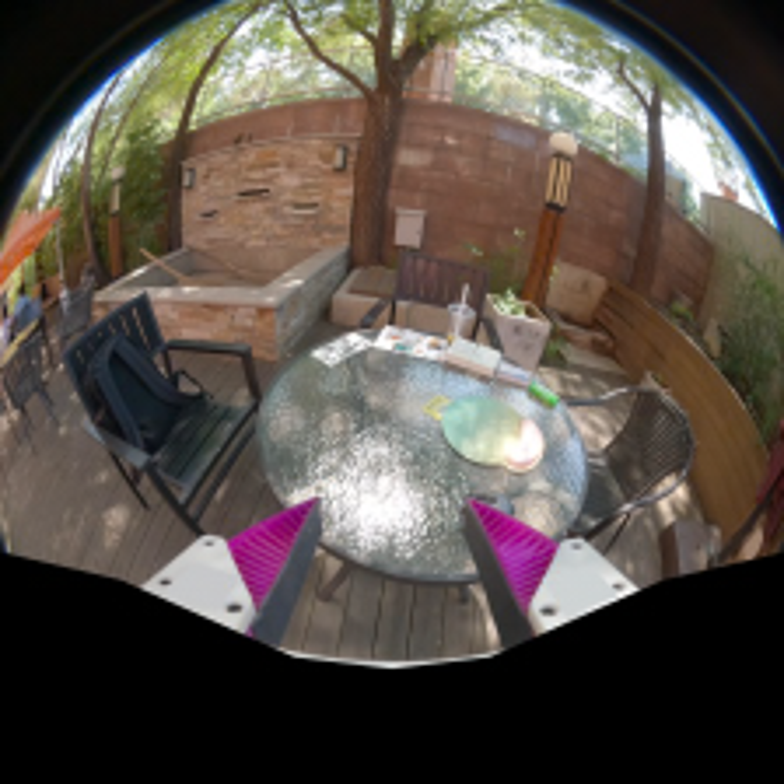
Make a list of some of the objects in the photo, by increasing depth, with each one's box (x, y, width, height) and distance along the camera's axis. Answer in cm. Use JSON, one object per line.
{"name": "green marker", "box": [528, 382, 32, 24], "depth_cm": 76.7}
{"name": "clear plastic cup", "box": [448, 304, 28, 39], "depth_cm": 92.0}
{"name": "black metal chair", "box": [360, 248, 144, 106], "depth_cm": 153.8}
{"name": "lamp post", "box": [522, 133, 56, 175], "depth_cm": 173.7}
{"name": "potted green plant", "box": [466, 228, 98, 143], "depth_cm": 198.9}

